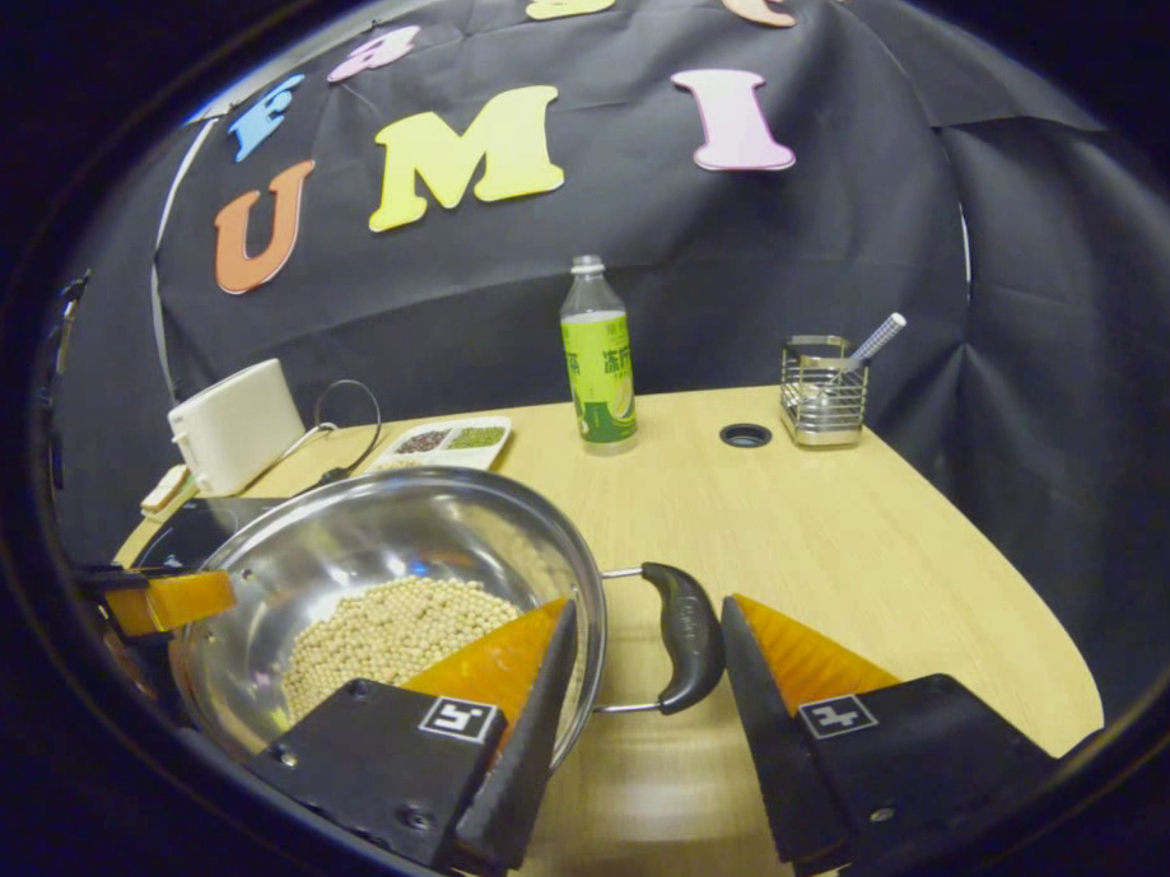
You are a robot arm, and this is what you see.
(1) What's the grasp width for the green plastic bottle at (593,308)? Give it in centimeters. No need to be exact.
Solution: 6 cm
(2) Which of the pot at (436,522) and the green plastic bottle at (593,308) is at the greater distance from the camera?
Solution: the green plastic bottle
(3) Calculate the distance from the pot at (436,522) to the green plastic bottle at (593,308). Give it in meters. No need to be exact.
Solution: 0.24 m
